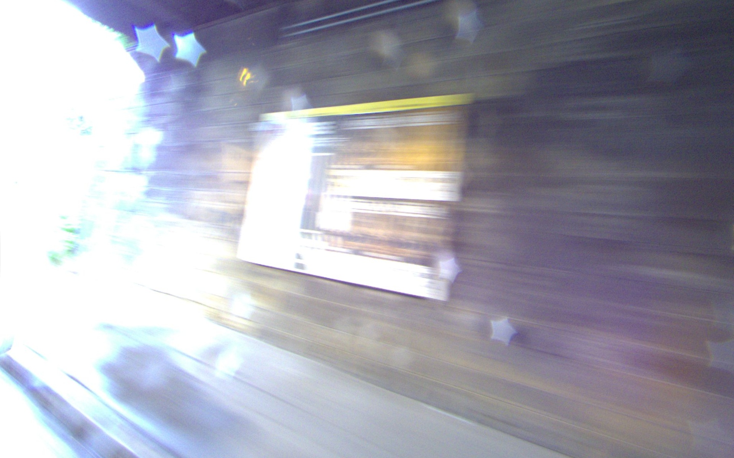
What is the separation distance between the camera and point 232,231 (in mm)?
4803

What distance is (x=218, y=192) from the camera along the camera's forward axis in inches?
198

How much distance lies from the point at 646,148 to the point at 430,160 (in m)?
1.62

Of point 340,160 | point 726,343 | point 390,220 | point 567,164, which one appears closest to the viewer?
point 726,343

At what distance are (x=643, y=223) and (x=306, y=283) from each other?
118 inches

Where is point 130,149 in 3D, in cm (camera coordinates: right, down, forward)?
(-401, -146, 636)

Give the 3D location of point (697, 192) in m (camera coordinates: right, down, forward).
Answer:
(2.14, -0.29, 2.46)

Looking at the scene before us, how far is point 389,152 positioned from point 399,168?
202 millimetres

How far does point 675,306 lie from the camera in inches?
96.2

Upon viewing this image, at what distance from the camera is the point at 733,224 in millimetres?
2354

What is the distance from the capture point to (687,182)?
2496 millimetres

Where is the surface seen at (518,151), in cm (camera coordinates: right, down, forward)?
(123, -69, 308)

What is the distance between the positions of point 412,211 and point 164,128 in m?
4.62

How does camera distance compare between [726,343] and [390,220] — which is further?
[390,220]

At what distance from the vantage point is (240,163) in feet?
16.0

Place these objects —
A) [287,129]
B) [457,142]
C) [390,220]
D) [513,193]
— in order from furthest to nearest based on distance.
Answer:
[287,129] > [390,220] > [457,142] > [513,193]

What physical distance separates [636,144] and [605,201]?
430 millimetres

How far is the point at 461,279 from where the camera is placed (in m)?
3.21

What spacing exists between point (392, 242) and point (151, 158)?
458cm

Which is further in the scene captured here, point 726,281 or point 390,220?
point 390,220

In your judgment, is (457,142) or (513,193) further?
(457,142)

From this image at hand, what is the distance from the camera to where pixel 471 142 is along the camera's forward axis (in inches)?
130

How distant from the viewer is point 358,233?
3.81 metres
